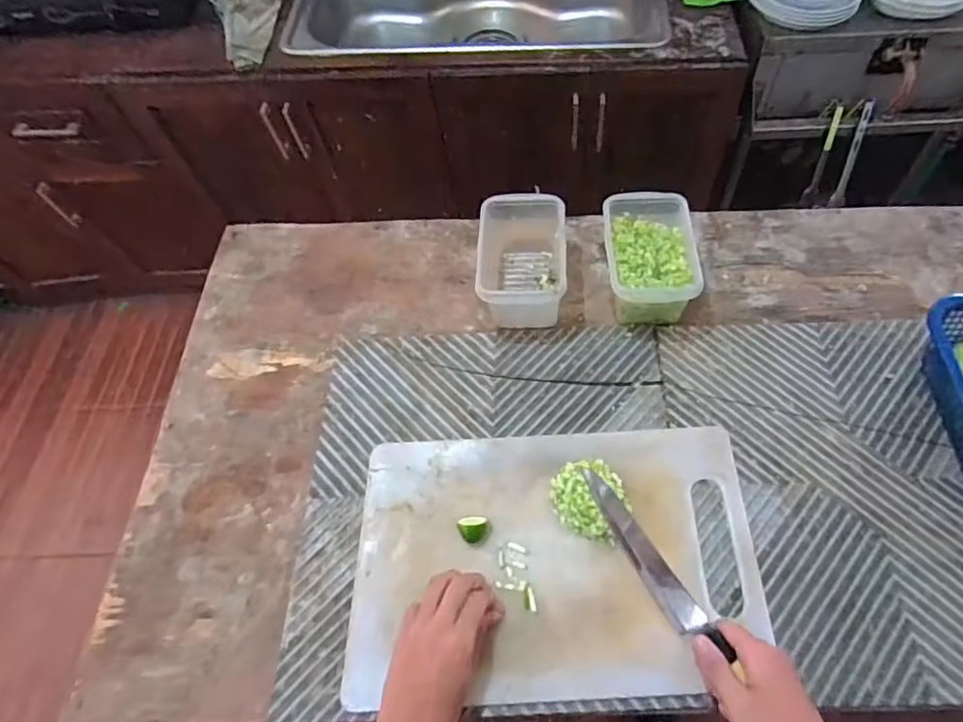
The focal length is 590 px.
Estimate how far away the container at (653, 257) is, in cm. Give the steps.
Endpoints: (653, 191), (653, 324)
Physical span ≈ 16.6 cm
Span in the image = 324 - 191 = 133 px
Depth = focal length * physical span / span in the image = 590 * 16.6 / 133 = 73.6 cm
